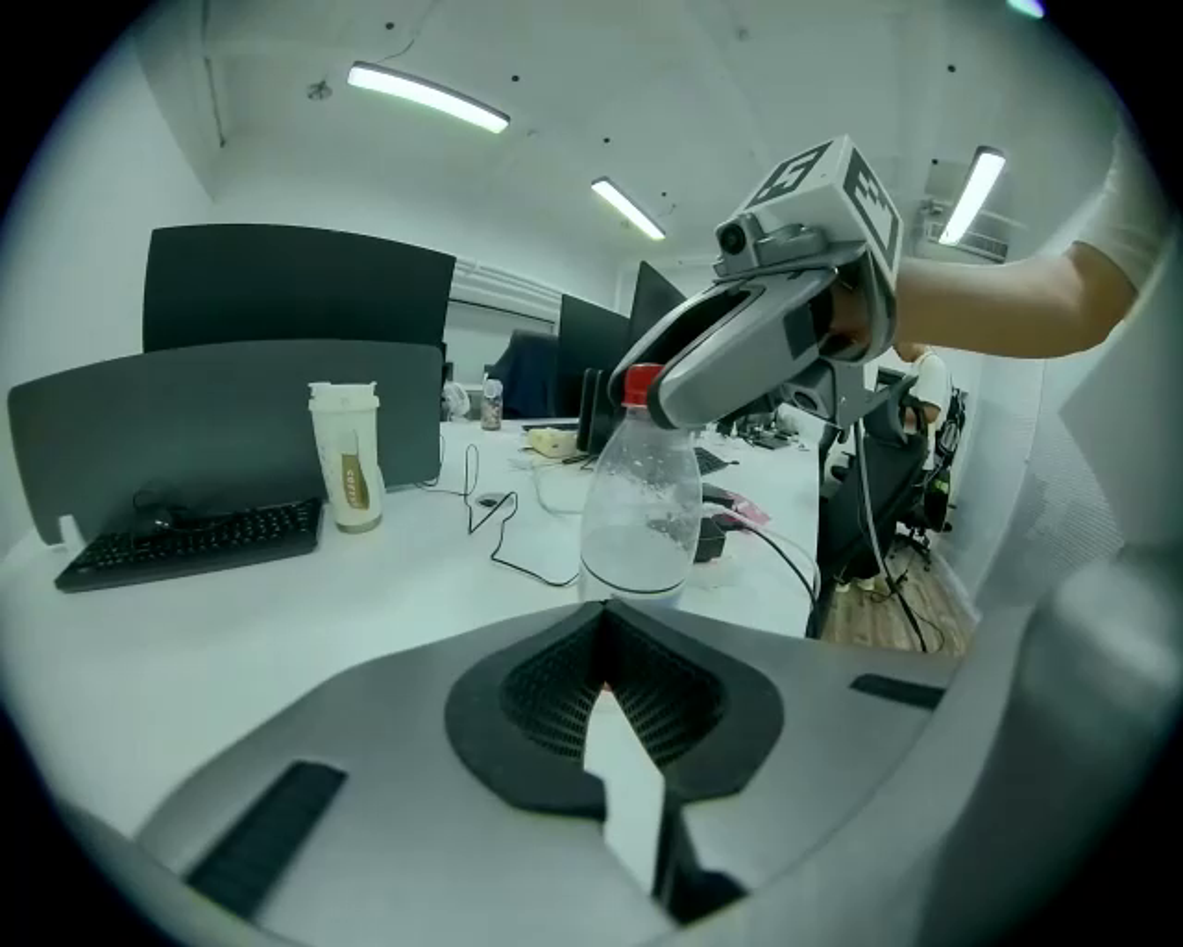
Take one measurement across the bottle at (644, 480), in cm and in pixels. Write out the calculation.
True span ≈ 5.2 cm
Endpoints: (592, 478), (701, 483)
Span in pixels = √((701 - 592)² + (483 - 478)²) = 109 px
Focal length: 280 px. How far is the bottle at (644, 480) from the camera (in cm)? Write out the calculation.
Distance = focal length · true span / span in pixels = 280 · 5.2 / 109 = 13.4 cm
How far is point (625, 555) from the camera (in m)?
0.128
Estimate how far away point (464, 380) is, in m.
3.280
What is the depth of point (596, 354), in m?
0.871
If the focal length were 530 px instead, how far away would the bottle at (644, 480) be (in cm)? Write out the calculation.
Distance = focal length · true span / span in pixels = 530 · 5.2 / 109 = 25.3 cm
